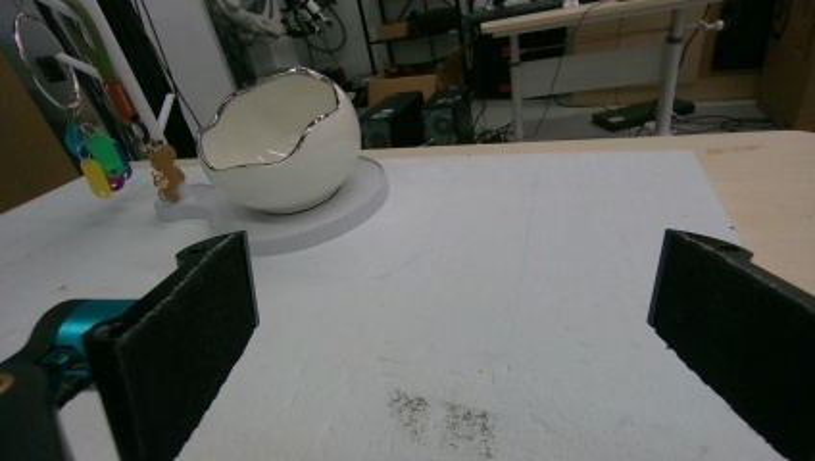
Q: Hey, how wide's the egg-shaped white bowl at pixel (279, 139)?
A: 12.5 cm.
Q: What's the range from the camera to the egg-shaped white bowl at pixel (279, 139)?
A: 39.8 cm.
